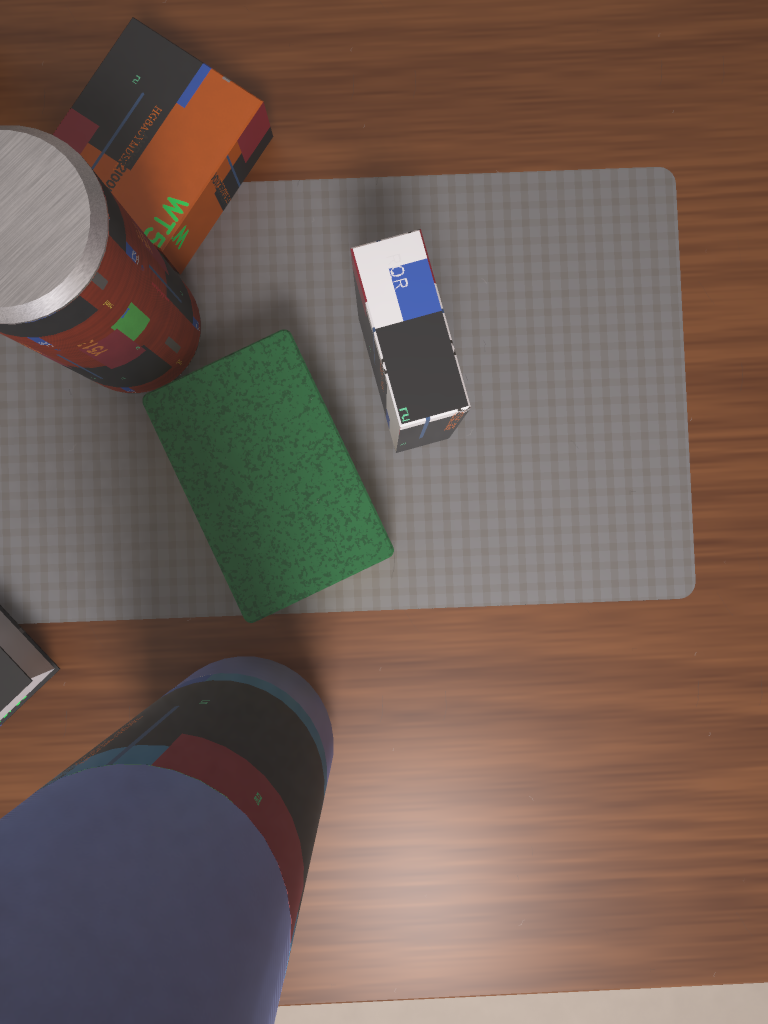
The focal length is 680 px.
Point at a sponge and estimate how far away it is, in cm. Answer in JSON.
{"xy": [267, 475], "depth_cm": 29.9}
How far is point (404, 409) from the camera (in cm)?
25.3
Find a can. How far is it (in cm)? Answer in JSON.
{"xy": [85, 272], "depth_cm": 22.1}
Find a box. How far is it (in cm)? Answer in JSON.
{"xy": [408, 340], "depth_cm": 25.3}
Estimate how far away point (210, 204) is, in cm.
32.6
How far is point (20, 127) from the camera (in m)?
0.223
